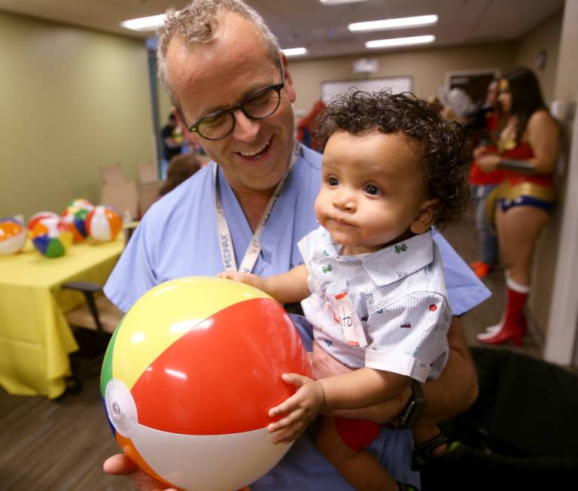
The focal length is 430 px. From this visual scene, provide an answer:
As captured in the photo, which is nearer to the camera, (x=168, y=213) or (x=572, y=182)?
(x=168, y=213)

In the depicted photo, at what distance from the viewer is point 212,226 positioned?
3.95 feet

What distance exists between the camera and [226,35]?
0.97 meters

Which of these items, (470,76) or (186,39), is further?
(470,76)

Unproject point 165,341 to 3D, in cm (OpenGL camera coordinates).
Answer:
(-21, -16, -73)

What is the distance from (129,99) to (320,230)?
320 inches

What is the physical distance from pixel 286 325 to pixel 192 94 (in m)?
0.59

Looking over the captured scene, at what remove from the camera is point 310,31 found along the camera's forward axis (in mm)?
7676

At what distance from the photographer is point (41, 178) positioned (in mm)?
6219

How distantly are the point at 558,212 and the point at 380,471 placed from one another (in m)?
2.58

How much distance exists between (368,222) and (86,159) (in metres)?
7.31

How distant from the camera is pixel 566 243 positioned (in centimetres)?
271

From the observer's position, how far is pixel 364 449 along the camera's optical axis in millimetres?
1035

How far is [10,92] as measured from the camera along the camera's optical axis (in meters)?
5.71

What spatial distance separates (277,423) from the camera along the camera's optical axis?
718 millimetres

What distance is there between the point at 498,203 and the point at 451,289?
2270 mm

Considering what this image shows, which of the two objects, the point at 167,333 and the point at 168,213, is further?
the point at 168,213

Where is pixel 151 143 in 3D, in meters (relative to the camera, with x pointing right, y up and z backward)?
(-2.83, 2.10, -8.88)

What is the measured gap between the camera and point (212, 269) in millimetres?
1161

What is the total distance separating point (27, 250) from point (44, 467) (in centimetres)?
149

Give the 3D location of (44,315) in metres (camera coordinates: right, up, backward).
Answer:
(-1.42, -0.41, -2.50)

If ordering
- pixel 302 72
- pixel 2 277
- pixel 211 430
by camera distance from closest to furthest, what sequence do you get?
1. pixel 211 430
2. pixel 2 277
3. pixel 302 72

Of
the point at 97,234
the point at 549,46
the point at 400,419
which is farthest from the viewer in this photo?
the point at 549,46
